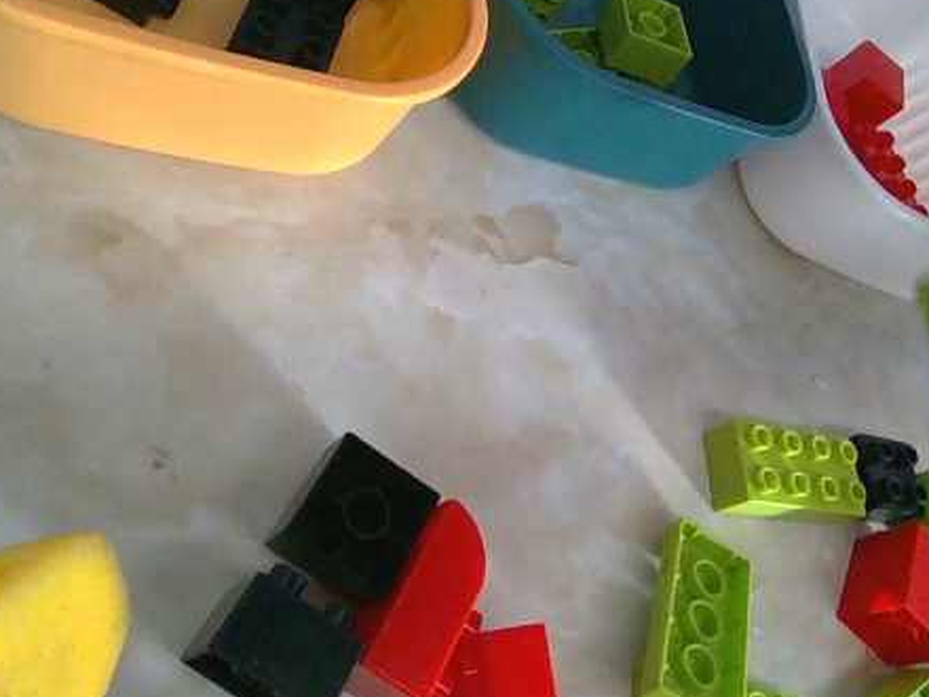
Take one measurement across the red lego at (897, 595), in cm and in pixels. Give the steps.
Physical size ≈ 5.2 cm
Opposite edges: (892, 664), (904, 525)
Size in the image = sqrt((904 - 892)^2 + (664 - 525)^2) = 140 px
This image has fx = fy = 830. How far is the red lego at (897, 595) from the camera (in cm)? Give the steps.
Distance = focal length * physical size / size in the image = 830 * 5.2 / 140 = 30.8 cm
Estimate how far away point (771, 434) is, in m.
0.311
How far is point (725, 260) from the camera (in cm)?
38.0
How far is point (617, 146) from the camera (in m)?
0.325
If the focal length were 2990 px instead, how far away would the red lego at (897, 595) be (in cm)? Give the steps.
Distance = focal length * physical size / size in the image = 2990 * 5.2 / 140 = 111.1 cm
